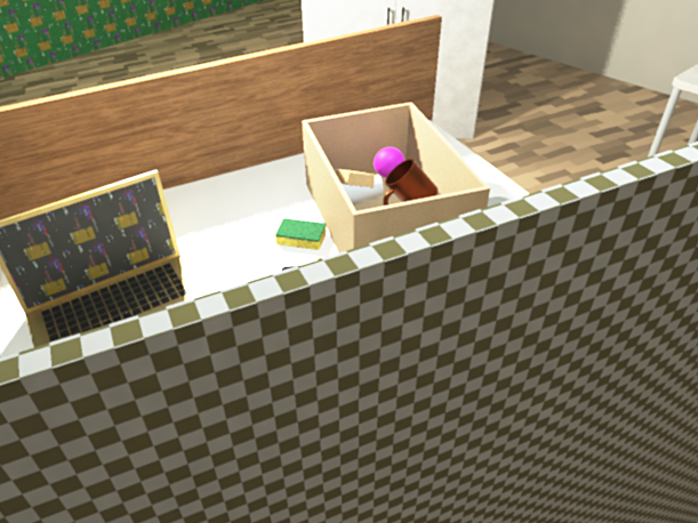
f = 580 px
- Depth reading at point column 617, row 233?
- 452 mm.
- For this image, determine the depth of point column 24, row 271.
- 1015 mm.
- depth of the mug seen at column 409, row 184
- 1119 mm.
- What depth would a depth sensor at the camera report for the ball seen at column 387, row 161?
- 1251 mm.
